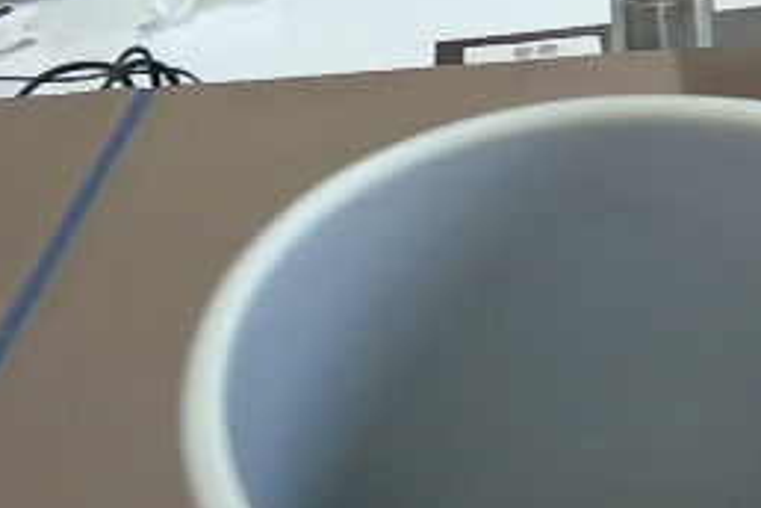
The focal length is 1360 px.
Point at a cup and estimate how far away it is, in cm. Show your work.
Location: (659, 7)
Endpoints: (612, 7), (712, 7)
Size in the image = 712 - 612 = 100 px
True size ≈ 5.4 cm
Distance from the camera = focal length × true size / size in the image = 1360 × 5.4 / 100 = 73.4 cm
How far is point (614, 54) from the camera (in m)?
0.714
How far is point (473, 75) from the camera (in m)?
0.716
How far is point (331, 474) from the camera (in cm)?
15.8
